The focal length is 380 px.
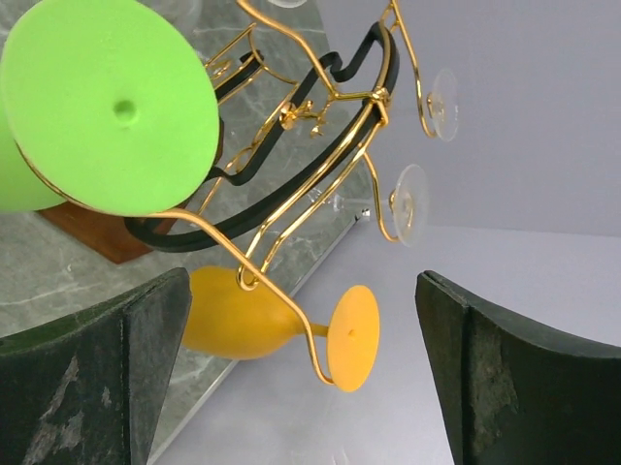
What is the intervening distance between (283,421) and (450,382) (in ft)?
1.430

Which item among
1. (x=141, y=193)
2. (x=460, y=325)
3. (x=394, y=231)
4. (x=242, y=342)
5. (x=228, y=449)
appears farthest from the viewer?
(x=394, y=231)

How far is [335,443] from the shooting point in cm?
44.4

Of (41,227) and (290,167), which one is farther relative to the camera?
(290,167)

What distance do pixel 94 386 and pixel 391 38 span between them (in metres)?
0.283

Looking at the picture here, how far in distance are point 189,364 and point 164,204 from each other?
0.394 m

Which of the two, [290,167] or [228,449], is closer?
[228,449]

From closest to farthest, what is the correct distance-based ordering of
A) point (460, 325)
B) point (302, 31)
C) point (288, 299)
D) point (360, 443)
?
point (460, 325) < point (288, 299) < point (360, 443) < point (302, 31)

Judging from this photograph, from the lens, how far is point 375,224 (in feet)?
2.605

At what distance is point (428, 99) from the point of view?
372mm

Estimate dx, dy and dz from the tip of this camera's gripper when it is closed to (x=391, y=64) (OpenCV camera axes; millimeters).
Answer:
(53, -129, 109)

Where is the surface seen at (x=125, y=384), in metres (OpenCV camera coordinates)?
(-0.050, 0.040, 0.099)

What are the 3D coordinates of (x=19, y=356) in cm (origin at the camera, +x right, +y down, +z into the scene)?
(-5.2, 2.2, 6.6)

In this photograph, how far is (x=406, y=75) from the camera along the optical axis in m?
0.614

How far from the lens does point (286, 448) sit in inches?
17.98

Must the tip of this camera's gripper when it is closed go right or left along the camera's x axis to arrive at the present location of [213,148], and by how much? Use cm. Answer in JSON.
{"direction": "left", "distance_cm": 4.1}

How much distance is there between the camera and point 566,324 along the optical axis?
1.555 feet

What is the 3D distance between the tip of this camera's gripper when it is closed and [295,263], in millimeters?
481

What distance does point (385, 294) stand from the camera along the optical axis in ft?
2.030

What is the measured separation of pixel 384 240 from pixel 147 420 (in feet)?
2.141

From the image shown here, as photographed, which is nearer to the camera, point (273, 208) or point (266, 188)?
point (273, 208)

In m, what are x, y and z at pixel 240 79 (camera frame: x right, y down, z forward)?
(-0.085, -0.165, 0.418)

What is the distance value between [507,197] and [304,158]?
34.1cm

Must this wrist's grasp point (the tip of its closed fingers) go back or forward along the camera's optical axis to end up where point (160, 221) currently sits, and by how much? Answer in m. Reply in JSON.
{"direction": "forward", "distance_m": 0.162}

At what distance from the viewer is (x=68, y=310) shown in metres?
0.369

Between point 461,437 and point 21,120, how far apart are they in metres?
0.153

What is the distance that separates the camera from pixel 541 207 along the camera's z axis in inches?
23.69
